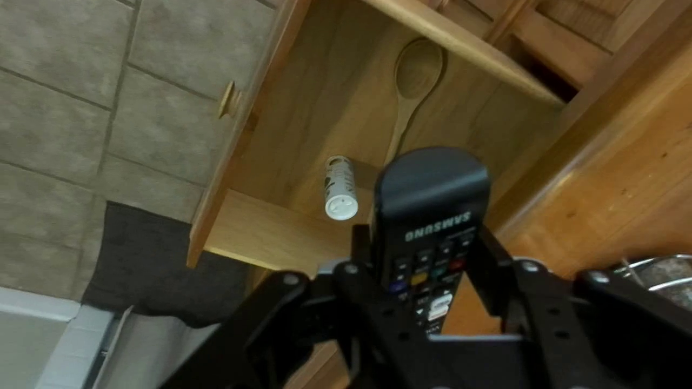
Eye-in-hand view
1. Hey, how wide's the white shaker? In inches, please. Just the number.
1.6
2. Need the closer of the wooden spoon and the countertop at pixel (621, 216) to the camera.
countertop
